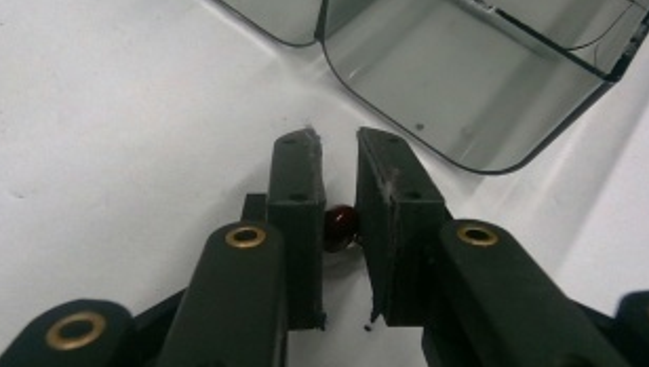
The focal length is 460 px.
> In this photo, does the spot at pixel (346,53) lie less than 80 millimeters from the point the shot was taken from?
No
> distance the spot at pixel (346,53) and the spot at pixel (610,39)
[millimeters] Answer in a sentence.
The direct distance between the spot at pixel (346,53) and the spot at pixel (610,39) works out to 97 millimeters.
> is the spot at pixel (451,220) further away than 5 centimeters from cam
Yes
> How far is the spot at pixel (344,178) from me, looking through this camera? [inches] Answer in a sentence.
From the lens, the spot at pixel (344,178) is about 4.5 inches away.
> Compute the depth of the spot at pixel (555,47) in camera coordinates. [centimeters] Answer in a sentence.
Along the camera's viewing axis, the spot at pixel (555,47) is 15.4 centimeters out.
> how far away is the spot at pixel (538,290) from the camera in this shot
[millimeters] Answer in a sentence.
The distance between the lens and the spot at pixel (538,290) is 61 millimeters.
